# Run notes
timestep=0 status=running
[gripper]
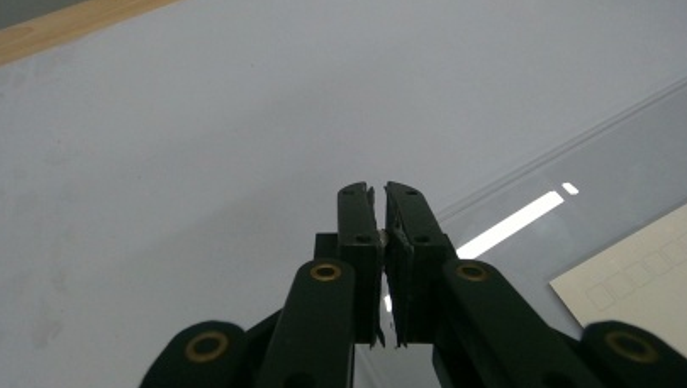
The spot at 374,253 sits 80 mm from the camera.
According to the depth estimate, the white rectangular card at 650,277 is 155 mm from the camera.
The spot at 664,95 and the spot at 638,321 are 127 mm apart.
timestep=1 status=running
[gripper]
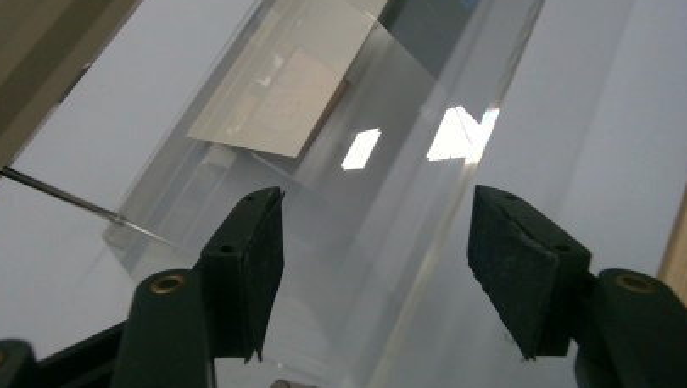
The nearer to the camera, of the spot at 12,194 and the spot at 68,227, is the spot at 68,227.
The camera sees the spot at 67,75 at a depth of 1198 mm.
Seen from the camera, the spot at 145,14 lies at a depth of 391 mm.
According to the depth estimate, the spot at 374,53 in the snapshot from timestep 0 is 220 mm from the camera.
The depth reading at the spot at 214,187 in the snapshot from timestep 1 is 222 mm.
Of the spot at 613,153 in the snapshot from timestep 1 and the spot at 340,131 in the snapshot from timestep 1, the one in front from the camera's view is the spot at 613,153 in the snapshot from timestep 1.
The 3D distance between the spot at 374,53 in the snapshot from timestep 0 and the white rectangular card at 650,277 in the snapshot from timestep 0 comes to 175 mm.
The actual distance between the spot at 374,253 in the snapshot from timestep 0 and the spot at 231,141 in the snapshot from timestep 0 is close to 140 mm.
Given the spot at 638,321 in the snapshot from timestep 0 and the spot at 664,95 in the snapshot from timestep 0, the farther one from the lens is the spot at 664,95 in the snapshot from timestep 0.
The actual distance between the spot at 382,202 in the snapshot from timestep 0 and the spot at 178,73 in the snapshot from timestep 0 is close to 147 mm.
